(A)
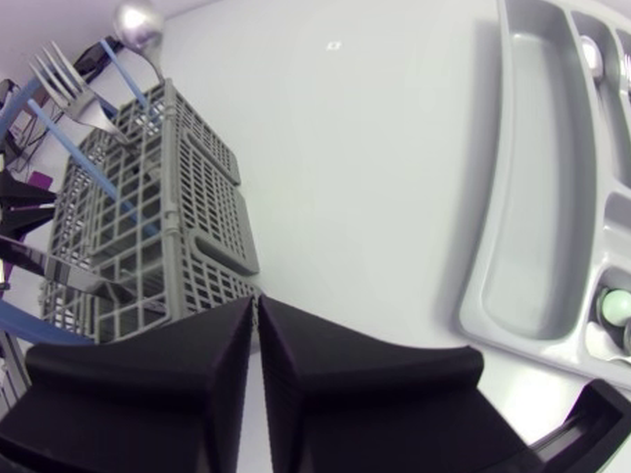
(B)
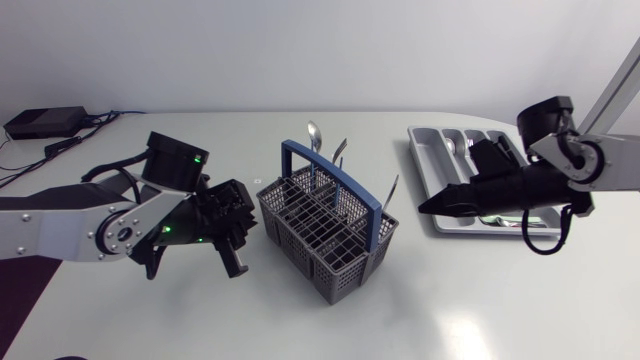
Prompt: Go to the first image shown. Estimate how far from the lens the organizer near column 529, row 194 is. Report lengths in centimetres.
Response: The camera is 21 cm from the organizer near column 529, row 194.

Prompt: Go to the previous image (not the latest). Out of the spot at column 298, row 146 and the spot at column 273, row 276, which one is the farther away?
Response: Farther: the spot at column 298, row 146

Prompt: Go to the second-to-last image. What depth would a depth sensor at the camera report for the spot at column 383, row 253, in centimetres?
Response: About 24 cm from the camera.

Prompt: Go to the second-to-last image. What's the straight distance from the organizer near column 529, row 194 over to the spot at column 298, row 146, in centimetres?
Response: Best guess: 22 cm.

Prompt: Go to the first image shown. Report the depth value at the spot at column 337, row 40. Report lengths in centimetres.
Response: The spot at column 337, row 40 sits about 36 cm away.

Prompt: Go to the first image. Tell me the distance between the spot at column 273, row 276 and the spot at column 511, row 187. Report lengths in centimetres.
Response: ~21 cm

